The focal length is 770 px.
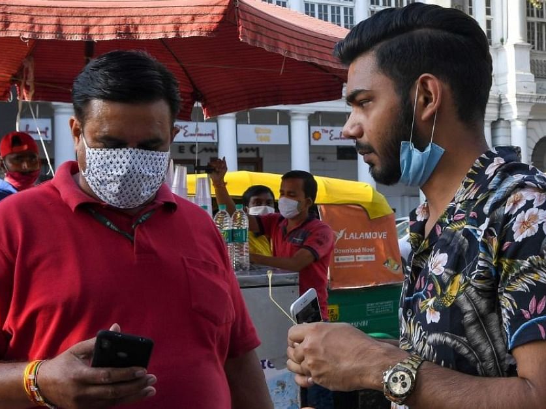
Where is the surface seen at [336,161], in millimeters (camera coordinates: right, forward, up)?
(2306, 27556, 1564)

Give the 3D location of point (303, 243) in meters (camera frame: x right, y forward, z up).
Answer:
(0.21, 5.28, -0.27)

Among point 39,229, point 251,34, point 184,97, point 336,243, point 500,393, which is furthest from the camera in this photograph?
point 336,243

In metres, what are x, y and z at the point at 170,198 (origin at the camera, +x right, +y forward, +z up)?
(-0.29, 2.20, 0.02)

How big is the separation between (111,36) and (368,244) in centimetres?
467

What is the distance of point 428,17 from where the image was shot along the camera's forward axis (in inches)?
64.5

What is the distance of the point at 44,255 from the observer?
73.9 inches

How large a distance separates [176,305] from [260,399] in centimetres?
49

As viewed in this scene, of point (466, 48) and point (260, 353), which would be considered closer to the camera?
point (466, 48)

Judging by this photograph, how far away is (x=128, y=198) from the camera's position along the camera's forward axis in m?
2.09

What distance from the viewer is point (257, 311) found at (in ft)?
13.1

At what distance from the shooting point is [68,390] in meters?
1.61

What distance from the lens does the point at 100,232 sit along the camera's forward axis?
1.97m

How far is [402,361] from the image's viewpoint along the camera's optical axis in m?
1.41

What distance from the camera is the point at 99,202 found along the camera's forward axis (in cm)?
204

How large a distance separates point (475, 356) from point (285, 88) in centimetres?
454

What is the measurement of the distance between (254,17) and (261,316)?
60.2 inches

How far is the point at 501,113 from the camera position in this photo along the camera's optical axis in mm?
27649

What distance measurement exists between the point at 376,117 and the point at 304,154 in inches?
920

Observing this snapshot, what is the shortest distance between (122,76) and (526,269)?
1215mm

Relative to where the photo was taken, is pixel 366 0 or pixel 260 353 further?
pixel 366 0

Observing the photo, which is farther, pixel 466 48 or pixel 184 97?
pixel 184 97

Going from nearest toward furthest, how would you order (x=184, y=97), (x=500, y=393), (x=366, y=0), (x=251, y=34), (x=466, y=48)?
(x=500, y=393) < (x=466, y=48) < (x=251, y=34) < (x=184, y=97) < (x=366, y=0)
